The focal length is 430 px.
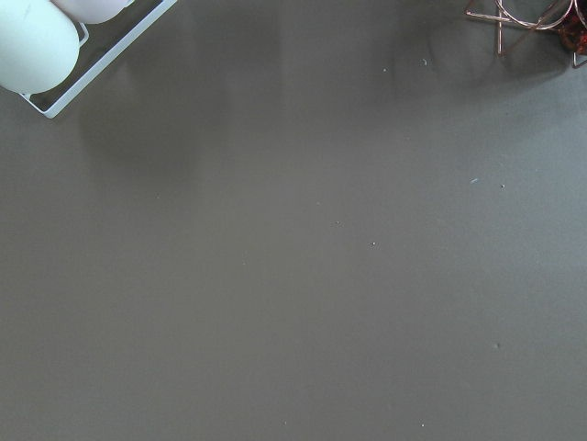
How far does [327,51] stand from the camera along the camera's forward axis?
44.7 cm

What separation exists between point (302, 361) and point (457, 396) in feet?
0.52

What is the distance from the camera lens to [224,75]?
17.05 inches

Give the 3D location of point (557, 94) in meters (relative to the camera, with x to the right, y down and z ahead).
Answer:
(0.289, -0.141, 0.467)

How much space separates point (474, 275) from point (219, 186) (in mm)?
273

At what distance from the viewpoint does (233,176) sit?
42.3cm

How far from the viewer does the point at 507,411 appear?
423mm

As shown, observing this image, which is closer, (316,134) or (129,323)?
(129,323)

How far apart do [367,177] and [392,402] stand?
0.22m

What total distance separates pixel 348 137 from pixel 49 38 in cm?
27.2

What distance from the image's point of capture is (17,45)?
0.975 feet

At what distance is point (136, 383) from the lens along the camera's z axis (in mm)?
393

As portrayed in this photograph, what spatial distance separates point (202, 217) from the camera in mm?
416

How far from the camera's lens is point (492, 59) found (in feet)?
1.52

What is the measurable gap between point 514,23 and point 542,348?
0.35m

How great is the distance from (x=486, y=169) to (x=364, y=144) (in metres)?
0.13

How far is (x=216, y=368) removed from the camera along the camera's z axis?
40.2 centimetres

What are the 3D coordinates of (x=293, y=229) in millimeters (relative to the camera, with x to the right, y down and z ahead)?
(-1, 6, 423)

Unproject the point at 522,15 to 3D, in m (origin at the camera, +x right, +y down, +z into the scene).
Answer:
(0.254, -0.231, 0.473)
